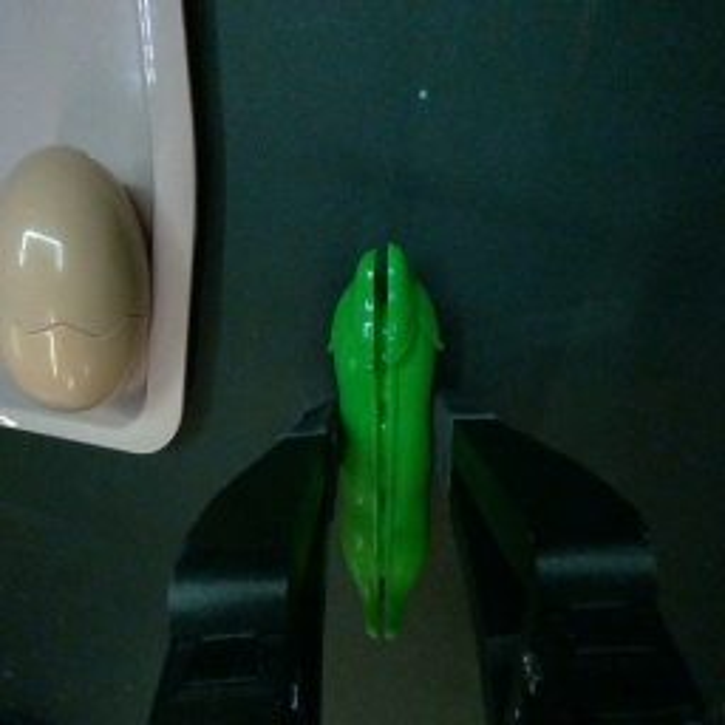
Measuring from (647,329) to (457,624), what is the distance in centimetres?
11.0

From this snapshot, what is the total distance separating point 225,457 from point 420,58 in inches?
5.27

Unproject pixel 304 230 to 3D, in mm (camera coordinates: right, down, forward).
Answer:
(-21, -34, 156)

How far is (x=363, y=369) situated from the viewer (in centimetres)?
12.3

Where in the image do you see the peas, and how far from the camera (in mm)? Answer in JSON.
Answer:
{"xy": [383, 426], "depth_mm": 126}

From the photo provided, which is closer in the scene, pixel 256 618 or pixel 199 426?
pixel 256 618

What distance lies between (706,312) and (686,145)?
3.9 centimetres

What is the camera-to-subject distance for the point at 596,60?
0.13 meters

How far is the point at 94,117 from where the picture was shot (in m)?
0.16

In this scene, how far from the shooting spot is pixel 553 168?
13.7 cm

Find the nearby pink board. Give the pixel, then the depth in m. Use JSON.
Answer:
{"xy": [165, 227], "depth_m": 0.152}

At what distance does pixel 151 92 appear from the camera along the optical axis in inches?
5.67

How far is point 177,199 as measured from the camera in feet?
0.49

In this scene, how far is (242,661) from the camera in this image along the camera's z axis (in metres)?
0.07

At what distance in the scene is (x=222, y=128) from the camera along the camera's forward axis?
153mm

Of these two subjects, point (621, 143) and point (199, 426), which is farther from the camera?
point (199, 426)

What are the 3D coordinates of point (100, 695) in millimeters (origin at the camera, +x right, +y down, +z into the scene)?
(-140, 133, 234)

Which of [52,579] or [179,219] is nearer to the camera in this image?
[179,219]

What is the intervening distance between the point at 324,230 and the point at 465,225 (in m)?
0.05

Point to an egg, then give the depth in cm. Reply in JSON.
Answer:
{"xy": [72, 276], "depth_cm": 12.4}
